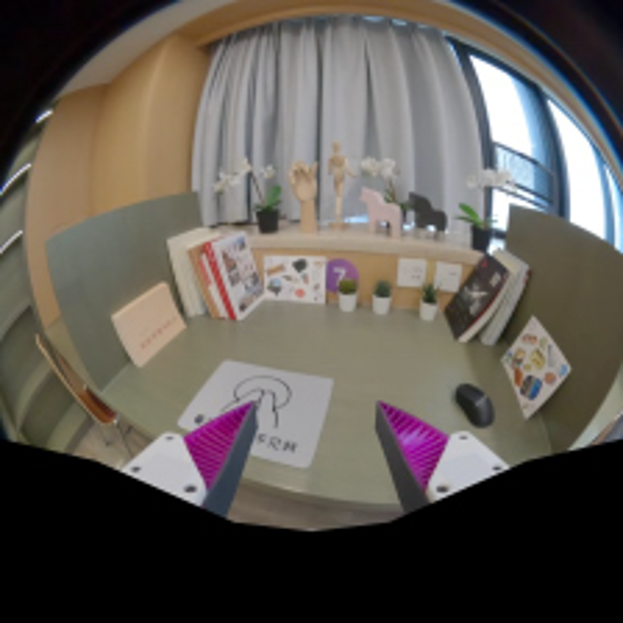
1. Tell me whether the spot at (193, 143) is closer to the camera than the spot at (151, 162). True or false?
false
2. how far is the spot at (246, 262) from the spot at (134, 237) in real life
approximately 359 millimeters
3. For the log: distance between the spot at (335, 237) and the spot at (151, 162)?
approximately 879 millimeters
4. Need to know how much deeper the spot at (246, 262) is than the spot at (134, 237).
approximately 247 millimeters
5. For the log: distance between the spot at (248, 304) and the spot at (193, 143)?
approximately 924 millimeters
